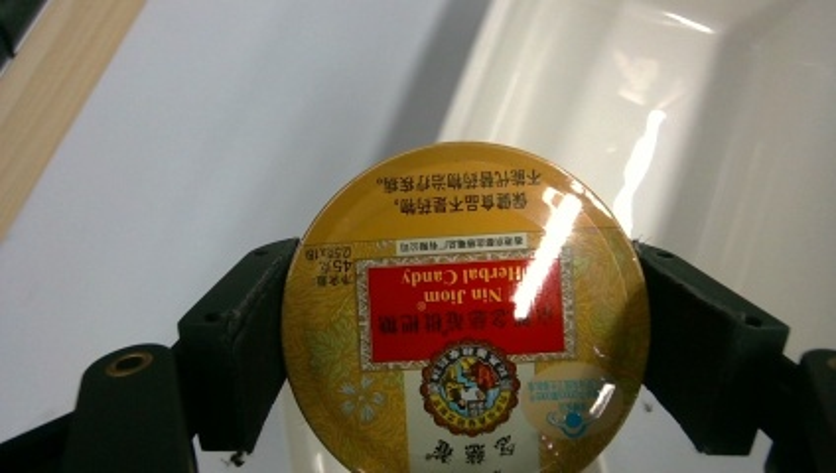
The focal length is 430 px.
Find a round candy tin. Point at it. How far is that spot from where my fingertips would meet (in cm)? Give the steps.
Where the fingertips would meet: at (454, 265), depth ≈ 11.4 cm
Round candy tin: at (466, 320), depth ≈ 7.9 cm
Ahead = object depth − fingertip depth = 7.9 − 11.4 = -3.5 cm
Right of the fingertips ≈ -0.1 cm
Down from the fingertips ≈ 0.8 cm
Total distance = √(ahead² + right² + down²) = √((-3.5)² + (-0.1)² + 0.8²) = 3.6 cm
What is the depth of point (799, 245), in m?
0.274
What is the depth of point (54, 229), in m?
0.292
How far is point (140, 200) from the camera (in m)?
0.293
